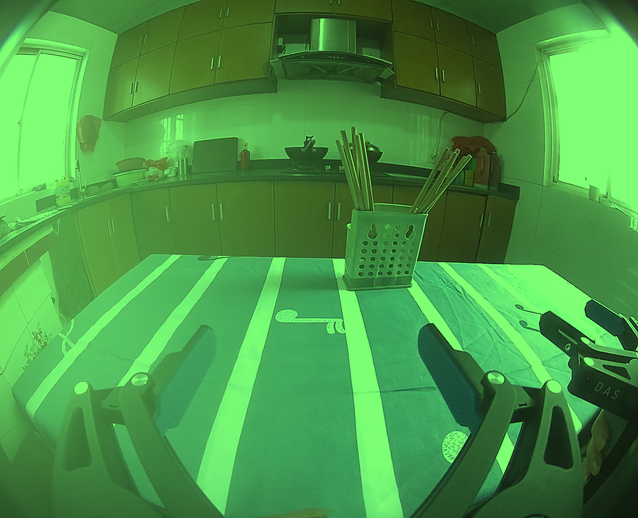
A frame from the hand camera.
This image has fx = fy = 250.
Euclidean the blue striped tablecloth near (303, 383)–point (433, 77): 6.8 ft.
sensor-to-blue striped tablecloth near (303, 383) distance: 0.8 ft.
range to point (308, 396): 0.7 ft.
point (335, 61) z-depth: 4.1 ft.
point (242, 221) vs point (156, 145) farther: Point (156, 145).
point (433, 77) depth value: 4.4 ft.
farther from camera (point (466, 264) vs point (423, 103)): Point (423, 103).
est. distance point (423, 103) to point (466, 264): 6.0 ft.
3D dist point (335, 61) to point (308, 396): 5.9 ft.
